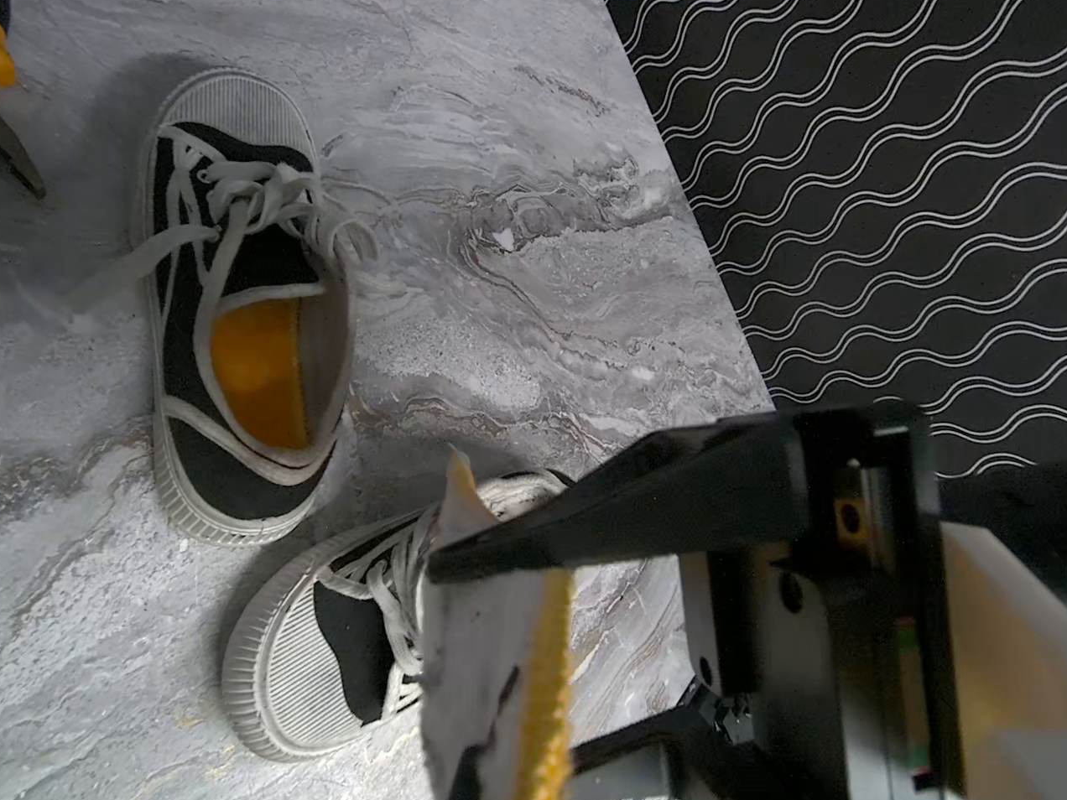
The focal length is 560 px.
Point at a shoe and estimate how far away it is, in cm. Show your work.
Location: (320, 663)
Edges: (302, 554), (390, 716)
Apparent size = √((390 − 302)² + (716 − 554)²) = 184 px
Physical size ≈ 9.2 cm
Depth = focal length × physical size ÷ apparent size = 560 × 9.2 ÷ 184 = 28.0 cm
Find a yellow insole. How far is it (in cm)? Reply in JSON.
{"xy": [258, 331], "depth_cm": 29.1}
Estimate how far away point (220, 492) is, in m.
0.26
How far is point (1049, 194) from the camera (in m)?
0.46
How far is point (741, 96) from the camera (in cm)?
59.2
